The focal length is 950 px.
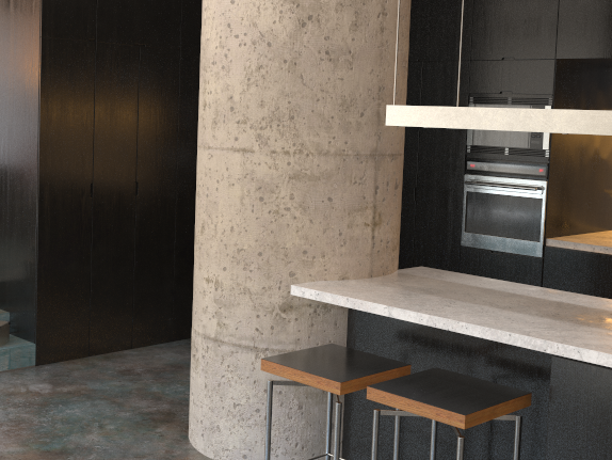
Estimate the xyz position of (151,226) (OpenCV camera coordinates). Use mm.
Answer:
(-1122, -23, 6843)

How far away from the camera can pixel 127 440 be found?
498 centimetres

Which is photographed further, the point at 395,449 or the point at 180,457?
the point at 180,457

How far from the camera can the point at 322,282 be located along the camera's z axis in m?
4.48

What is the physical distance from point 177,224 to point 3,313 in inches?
55.0

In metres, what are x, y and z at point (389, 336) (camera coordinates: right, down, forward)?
(0.39, 0.49, 4.43)

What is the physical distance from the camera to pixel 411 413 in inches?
146

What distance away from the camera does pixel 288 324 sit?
4539 millimetres

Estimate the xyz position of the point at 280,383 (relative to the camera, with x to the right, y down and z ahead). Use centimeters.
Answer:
(-11, 65, 404)

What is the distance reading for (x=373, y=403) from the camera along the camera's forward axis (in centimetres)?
452

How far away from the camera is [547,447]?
139 inches

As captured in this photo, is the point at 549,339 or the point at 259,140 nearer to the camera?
the point at 549,339

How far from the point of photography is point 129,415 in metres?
5.37

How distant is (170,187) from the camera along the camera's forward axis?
692cm

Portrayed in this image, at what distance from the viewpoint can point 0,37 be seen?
6364 millimetres

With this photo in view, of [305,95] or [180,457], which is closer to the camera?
[305,95]

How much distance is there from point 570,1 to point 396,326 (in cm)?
304

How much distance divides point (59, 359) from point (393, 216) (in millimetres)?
2828

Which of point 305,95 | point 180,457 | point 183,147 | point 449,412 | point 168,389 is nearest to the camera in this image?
point 449,412

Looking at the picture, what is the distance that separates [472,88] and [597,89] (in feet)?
2.94

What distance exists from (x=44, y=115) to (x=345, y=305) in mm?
2911

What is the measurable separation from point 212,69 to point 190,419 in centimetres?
183

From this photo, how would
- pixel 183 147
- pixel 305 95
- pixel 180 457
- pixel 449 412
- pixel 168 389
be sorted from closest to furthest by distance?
pixel 449 412, pixel 305 95, pixel 180 457, pixel 168 389, pixel 183 147
